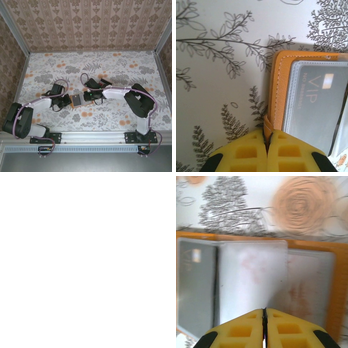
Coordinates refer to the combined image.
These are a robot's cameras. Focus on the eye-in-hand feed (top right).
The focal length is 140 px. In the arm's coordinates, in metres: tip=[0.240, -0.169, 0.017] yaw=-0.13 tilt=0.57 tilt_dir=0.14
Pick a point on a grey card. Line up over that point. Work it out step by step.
Grey card: at (317, 104)
Going straight down, the gripper lands at: (262, 132)
Gap right in the picture: about 0.041 m
Gap up in the picture: about 0.015 m
Picture right, in the arm's axes = (cos(yaw), sin(yaw)) = (cos(-0.13), sin(-0.13)) = (0.992, -0.130)
Picture up, in the arm's axes = (-sin(yaw), cos(yaw)) = (0.130, 0.992)
Move = gap right * picture right + gap up * picture up = 0.041 * (0.992, -0.130) + 0.015 * (0.130, 0.992) = (0.043, 0.010) m
Goal = tip + move = (0.240, -0.169) + (0.043, 0.010) = (0.283, -0.159) m
Length of the move = sqrt(0.043^2 + 0.010^2) = 0.044 m
Lined up before the move (within 0.02 m)? 0.044 >= 0.02, so no
